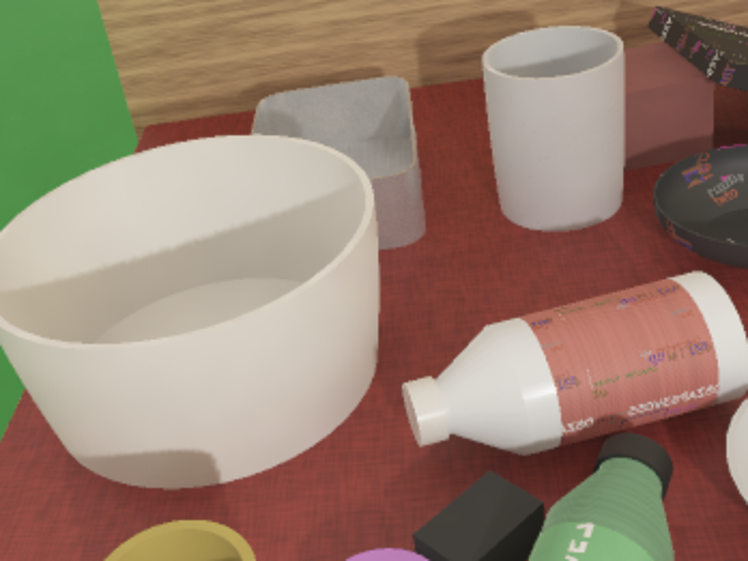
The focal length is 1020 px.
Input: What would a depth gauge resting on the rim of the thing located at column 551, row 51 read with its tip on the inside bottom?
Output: 10.3 cm
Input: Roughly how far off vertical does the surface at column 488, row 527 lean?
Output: 90 degrees
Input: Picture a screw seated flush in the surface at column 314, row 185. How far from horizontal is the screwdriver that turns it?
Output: 5 degrees
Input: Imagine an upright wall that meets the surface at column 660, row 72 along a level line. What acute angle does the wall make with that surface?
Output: 90 degrees
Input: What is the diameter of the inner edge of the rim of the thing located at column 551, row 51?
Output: 7.8 cm
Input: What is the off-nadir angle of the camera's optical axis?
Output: 57 degrees
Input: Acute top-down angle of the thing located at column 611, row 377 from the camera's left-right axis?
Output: 14 degrees
